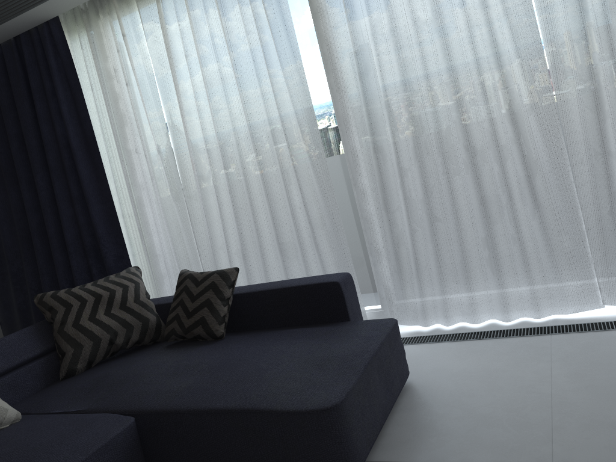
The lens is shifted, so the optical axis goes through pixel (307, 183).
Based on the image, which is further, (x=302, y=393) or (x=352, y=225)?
(x=352, y=225)

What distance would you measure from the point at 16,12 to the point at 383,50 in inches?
98.4

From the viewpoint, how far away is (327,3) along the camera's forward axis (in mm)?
3048

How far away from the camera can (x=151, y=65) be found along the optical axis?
3.69 m

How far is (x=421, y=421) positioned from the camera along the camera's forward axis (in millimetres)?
2083

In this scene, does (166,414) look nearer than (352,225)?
Yes

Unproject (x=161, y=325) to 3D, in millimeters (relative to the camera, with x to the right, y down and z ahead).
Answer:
(-823, 796, 2987)

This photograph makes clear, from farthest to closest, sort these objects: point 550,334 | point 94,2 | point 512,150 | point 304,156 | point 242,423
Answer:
point 94,2, point 304,156, point 512,150, point 550,334, point 242,423

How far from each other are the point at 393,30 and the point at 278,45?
29.4 inches

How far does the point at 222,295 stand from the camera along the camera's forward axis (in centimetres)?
277

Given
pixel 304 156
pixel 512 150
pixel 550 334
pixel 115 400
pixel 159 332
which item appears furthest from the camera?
pixel 304 156

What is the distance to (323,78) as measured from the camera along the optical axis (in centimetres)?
329

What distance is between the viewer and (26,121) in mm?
4097

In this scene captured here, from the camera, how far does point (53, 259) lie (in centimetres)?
429

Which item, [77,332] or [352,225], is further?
[352,225]

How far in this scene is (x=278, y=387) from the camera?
1968 mm

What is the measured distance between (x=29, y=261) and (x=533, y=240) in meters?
3.80

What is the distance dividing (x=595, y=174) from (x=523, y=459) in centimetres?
150

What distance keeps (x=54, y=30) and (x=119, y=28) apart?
563 millimetres

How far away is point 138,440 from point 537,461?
4.70ft

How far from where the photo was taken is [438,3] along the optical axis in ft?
9.08

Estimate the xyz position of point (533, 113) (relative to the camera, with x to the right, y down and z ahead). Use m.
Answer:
(1.14, -0.35, 2.69)

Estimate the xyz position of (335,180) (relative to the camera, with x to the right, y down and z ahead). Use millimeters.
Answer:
(173, -18, 3351)
